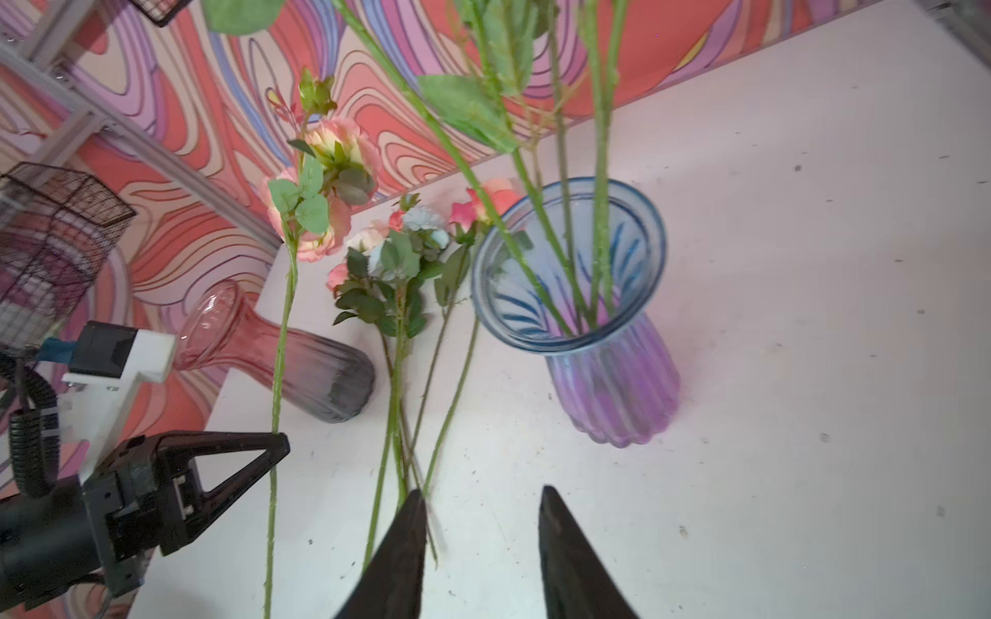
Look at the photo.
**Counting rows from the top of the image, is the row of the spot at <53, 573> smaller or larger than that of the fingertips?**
Larger

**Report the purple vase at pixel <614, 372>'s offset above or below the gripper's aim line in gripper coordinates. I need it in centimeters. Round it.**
Down: 4 cm

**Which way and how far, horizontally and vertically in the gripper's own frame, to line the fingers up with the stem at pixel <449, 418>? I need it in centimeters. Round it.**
Left: 3 cm / down: 21 cm

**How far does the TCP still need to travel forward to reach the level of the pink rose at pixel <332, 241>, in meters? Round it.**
0.22 m

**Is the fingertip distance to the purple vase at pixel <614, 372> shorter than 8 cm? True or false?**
False

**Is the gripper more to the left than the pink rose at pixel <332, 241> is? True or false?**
False

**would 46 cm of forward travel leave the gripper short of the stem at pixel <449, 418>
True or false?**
False

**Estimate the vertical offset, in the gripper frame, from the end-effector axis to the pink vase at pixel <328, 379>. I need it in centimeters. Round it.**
Down: 18 cm

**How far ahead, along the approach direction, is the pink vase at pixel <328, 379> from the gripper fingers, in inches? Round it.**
12 in

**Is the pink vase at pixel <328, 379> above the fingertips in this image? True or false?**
True

